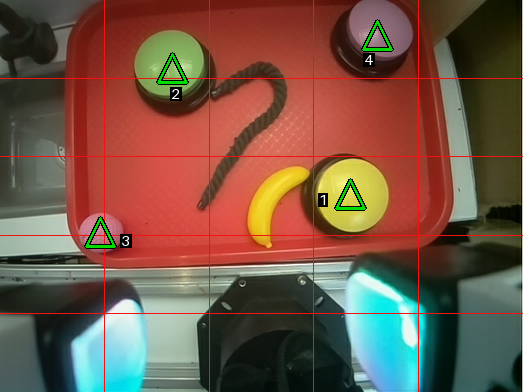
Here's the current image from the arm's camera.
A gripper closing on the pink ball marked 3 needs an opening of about 1.6 inches.
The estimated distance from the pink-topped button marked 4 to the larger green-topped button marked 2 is 8.3 inches.
